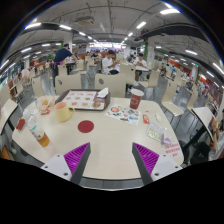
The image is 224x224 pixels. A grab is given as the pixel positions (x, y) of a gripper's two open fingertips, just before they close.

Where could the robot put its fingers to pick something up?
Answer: [[159, 138], [171, 142]]

